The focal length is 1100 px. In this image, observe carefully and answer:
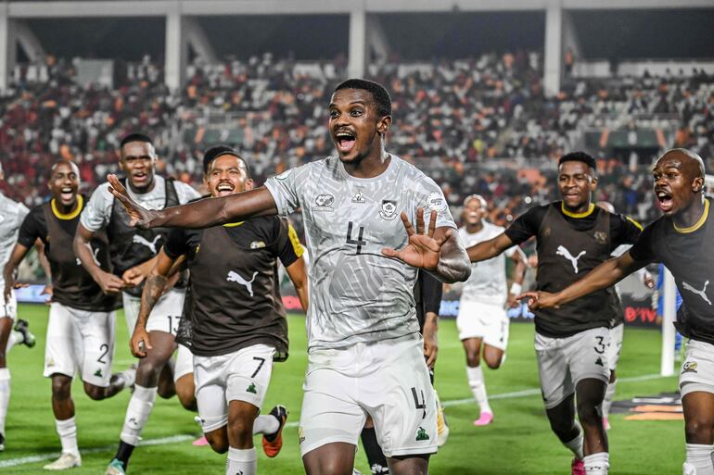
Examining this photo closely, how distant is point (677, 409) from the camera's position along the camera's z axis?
44.9ft

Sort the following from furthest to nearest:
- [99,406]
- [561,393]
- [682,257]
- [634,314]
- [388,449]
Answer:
[634,314], [99,406], [561,393], [682,257], [388,449]

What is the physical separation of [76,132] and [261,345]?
122 feet

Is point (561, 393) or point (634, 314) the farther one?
point (634, 314)

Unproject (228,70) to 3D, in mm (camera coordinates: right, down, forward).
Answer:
(-5421, -7045, 46312)

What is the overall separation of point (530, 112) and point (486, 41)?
7.68 metres

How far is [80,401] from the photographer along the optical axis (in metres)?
13.8

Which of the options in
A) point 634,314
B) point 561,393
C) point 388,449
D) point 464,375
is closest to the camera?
point 388,449

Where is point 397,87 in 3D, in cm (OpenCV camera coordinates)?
(157, -585, 4272)

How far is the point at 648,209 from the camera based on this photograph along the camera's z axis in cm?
3250

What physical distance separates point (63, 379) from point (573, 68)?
36174 mm

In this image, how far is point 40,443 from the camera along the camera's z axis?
10680mm

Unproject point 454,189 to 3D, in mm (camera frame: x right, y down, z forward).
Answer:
(3146, -1550, 35281)

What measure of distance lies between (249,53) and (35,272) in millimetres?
22145

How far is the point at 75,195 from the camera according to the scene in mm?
10281

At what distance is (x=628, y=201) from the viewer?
108 ft

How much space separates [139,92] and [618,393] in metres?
33.0

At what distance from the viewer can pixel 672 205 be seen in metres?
7.07

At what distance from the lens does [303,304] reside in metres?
7.60

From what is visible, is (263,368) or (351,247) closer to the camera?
(351,247)

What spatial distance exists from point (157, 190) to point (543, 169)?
26941 mm

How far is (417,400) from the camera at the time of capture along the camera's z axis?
18.0 feet

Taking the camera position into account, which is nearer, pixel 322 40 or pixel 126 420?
pixel 126 420
